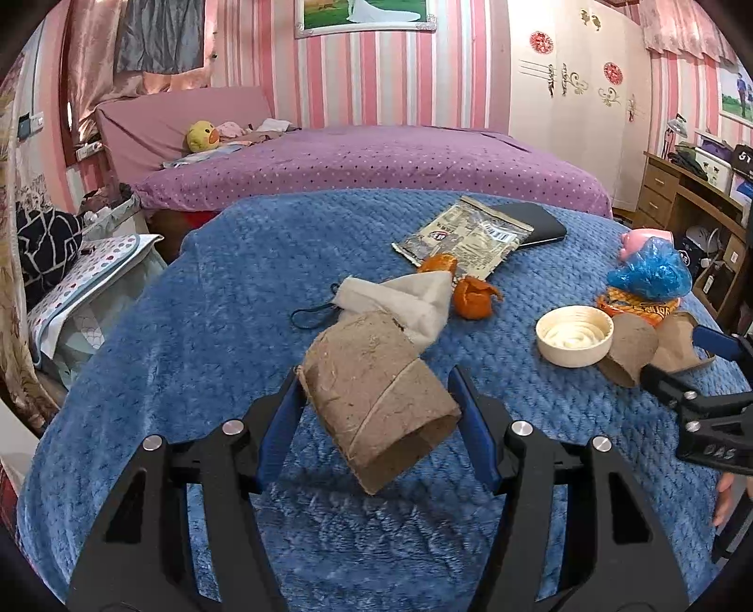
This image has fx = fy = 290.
Question: Where is the cream paper bowl near (573, 336) relative to the brown cardboard tube near (380, 402) in the image, left or right?
Answer: Right.

Question: Is the brown cardboard tube near (380, 402) narrow enough for a 9.8 centimetres grip?
Answer: Yes.

Question: camera-relative depth of the cream paper bowl near (573, 336) versus the brown cardboard tube near (380, 402): farther or closer?
Answer: Farther.

